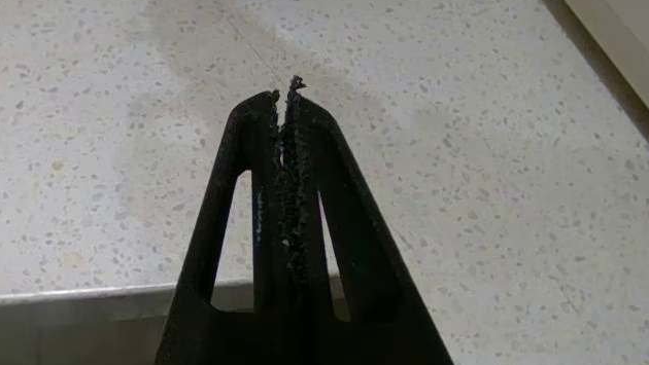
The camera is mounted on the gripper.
Estimate the distance between the camera and pixel (57, 101). Measure in millimeters. Number only.

307

Which is closer: pixel (199, 115), pixel (36, 228)?

pixel (36, 228)

What's the camera depth reading for pixel (63, 175), in millimeters? Number only.

290

Let me check the distance from pixel (63, 175) to pixel (199, 115). Measure in millimeters. Number only.

71

Which is farther out, pixel (31, 11) or pixel (135, 266)?

pixel (31, 11)

What's the z-distance of pixel (569, 245) from the camera, in millimeters? Number only.

330

